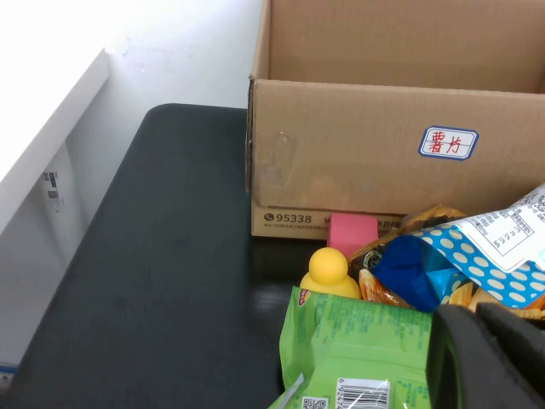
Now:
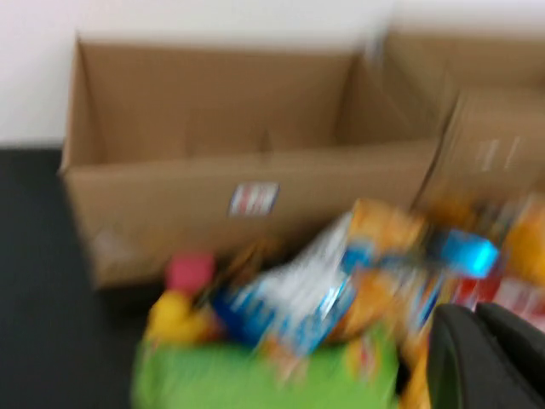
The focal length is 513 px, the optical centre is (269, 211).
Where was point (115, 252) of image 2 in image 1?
[273, 197]
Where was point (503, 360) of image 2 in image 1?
on the gripper
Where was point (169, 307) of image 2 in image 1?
[325, 257]
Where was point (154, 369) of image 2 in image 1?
[304, 314]
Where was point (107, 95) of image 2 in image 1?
[285, 58]
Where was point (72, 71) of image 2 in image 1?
[265, 12]
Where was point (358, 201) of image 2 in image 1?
out of view
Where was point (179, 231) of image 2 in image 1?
[346, 184]
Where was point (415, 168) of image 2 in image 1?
out of view
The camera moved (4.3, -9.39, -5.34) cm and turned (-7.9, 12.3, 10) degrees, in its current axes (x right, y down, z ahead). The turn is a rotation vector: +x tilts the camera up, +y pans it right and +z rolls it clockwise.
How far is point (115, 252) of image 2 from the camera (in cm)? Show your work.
Same point in image 1: (273, 197)
Lens distortion: small
Without the rotation = (273, 197) rotated by (7.9, -12.3, -10) degrees = (152, 134)
Parallax in y = 134 - 252 = -118 px
Pixels from centre = 134 - 211 = -77 px
Depth = (focal length · move down - pixels from centre · move ahead) / parallax = (513 · (-9.39) - (-77) · (-5.34)) / (-118) = (-4817.07 - 411.18) / (-118) = -5228.25 / (-118) = 44.3 cm
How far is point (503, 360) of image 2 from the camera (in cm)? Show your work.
Same point in image 1: it moves with the camera, so can't triangulate
Estimated depth ≈ 8.5 cm
